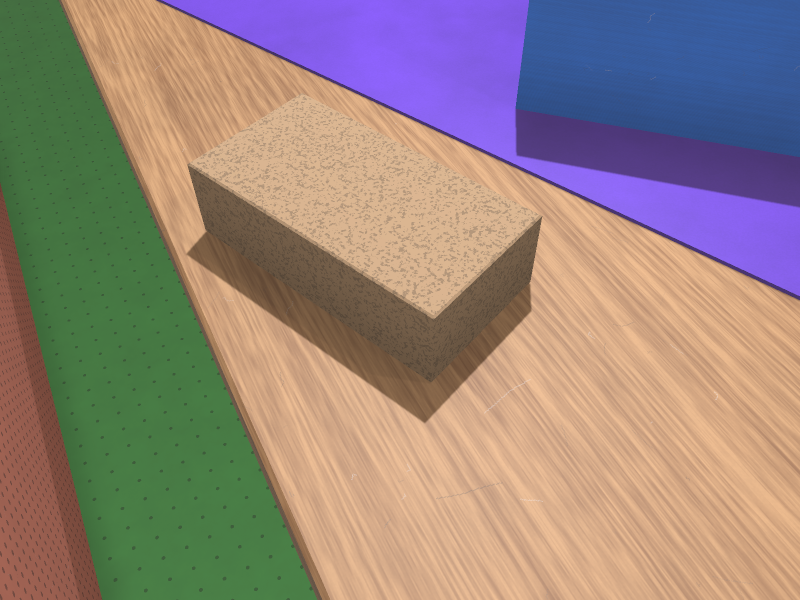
For this image, determine the depth of pixel x=212, y=27. Report lengths in cm. Answer: 43.8
For this image, determine the depth of the box near x=368, y=230. Report lengths in cm. Answer: 27.0
For this image, determine the depth of pixel x=232, y=181. Report lengths in cm. Answer: 28.8
For this image, determine the depth of pixel x=282, y=199. Report lengths in cm. Answer: 28.1
For this image, determine the depth of pixel x=745, y=130. Report lengths in cm. Answer: 35.0
For this image, determine the depth of pixel x=510, y=297. Report lengths in cm. Answer: 29.2
